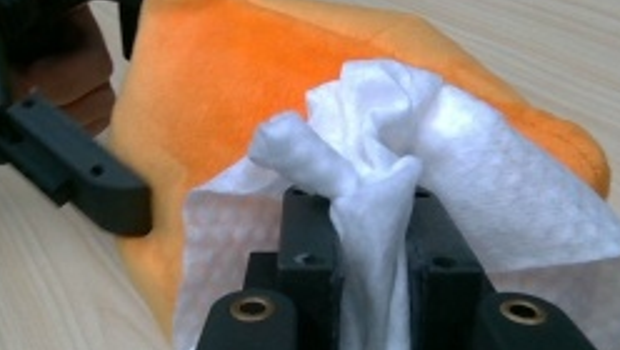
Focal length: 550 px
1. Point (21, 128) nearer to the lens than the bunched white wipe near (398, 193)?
no
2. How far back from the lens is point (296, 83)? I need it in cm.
12.7 centimeters.
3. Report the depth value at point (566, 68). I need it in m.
Looks like 0.277 meters.
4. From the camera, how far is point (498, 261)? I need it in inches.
Approximately 3.8 inches.
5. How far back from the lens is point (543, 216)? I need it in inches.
I'd estimate 3.7 inches.
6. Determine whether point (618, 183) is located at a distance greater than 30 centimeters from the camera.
no
